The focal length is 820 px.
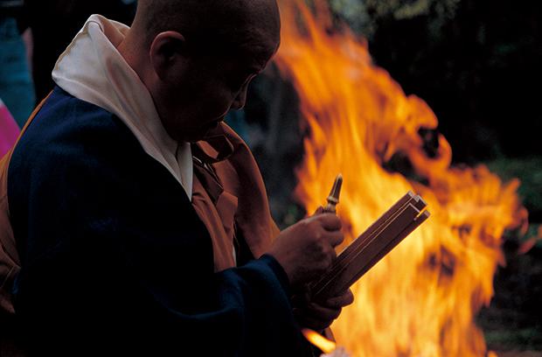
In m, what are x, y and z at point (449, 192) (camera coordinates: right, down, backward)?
(1.27, 0.10, -5.85)

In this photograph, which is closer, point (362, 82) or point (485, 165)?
point (362, 82)

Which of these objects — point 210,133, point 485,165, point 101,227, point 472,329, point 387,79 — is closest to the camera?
point 101,227

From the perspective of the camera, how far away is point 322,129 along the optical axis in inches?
217

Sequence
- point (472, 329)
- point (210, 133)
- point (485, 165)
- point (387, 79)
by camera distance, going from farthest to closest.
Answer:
1. point (485, 165)
2. point (387, 79)
3. point (472, 329)
4. point (210, 133)

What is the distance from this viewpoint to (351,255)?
2172 mm

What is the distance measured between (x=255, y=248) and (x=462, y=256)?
330cm

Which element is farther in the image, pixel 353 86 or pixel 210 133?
pixel 353 86

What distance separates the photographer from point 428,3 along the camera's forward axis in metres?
6.86

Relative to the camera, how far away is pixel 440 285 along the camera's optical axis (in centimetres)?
505

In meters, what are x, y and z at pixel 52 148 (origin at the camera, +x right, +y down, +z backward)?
(-0.46, -0.06, -1.74)

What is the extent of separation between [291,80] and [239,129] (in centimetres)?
291

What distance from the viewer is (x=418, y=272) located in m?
5.27

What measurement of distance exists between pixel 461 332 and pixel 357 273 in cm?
306

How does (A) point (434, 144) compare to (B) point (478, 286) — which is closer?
(B) point (478, 286)

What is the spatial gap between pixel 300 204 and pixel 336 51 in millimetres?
1816

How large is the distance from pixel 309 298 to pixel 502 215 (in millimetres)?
3909

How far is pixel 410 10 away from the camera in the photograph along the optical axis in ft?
22.8

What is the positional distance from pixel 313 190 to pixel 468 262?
1104 millimetres

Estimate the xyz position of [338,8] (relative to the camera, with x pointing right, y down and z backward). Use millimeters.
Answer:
(556, -1395, -6750)

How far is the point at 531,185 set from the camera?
6.80 metres

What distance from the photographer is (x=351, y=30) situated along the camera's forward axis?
6859 mm

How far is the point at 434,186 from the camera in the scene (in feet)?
19.3
